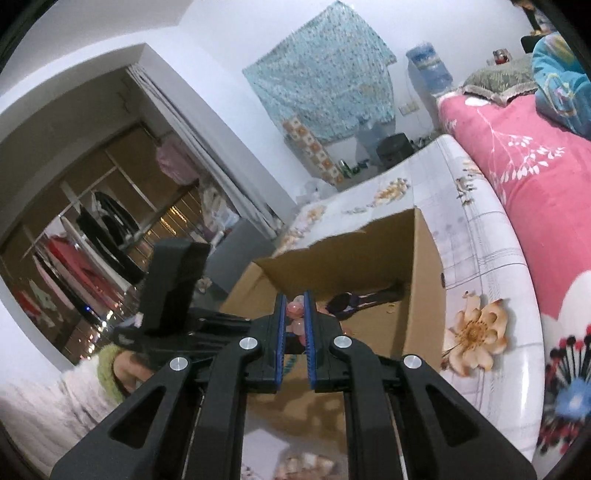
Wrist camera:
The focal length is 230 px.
Depth estimate for the surface at (397, 193), please.
a. 0.5 m b. 0.2 m
-> a
Determine the distance from the surface at (184, 249) to the surface at (208, 139).
a. 1.9 m b. 0.6 m c. 3.5 m d. 1.1 m
-> a
I want to know how far the surface at (225, 278) is from the camera.
a. 1.1 m b. 1.7 m
-> b
What's the camera's distance to the surface at (400, 123)?
a. 2.9 m b. 0.5 m c. 1.6 m d. 0.9 m
-> c
What's the camera's distance to the surface at (321, 404)? Round it.
-> 0.2 m
Estimate how far the surface at (400, 123) lies from the surface at (321, 404) in the physical scene.
a. 3.1 m b. 2.1 m c. 4.7 m
-> b
What depth does the camera see the surface at (208, 139) at?
a. 4.3 m b. 1.7 m c. 2.7 m
-> b
